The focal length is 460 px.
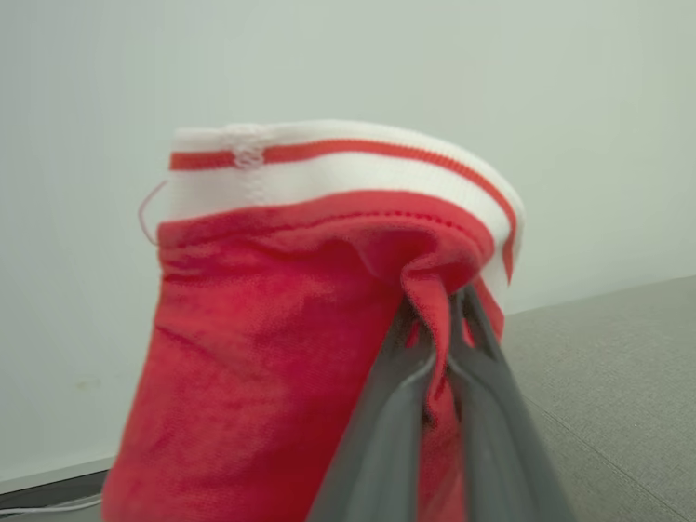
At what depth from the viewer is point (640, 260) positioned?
115.9cm

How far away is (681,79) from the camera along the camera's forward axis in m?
0.985

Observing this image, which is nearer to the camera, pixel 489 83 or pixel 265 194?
pixel 265 194

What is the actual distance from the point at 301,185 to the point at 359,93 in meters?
0.691

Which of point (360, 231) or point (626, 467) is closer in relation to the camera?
point (360, 231)

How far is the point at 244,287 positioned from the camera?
0.314 ft

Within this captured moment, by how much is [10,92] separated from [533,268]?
93.9 centimetres

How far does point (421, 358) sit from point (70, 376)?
2.541ft

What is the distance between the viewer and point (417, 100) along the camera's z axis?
0.763 m

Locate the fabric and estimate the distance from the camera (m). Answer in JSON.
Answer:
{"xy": [265, 366], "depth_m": 0.096}

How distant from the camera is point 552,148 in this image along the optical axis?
90.0cm

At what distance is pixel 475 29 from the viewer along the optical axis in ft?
2.465

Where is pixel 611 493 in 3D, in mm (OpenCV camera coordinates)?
(255, 228, 399)

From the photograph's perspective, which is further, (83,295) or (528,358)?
(83,295)

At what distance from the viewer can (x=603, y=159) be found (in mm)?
969

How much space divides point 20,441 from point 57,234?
32.1cm

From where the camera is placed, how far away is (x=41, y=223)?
25.17 inches

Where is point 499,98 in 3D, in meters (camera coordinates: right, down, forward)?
(0.281, -0.305, 0.813)
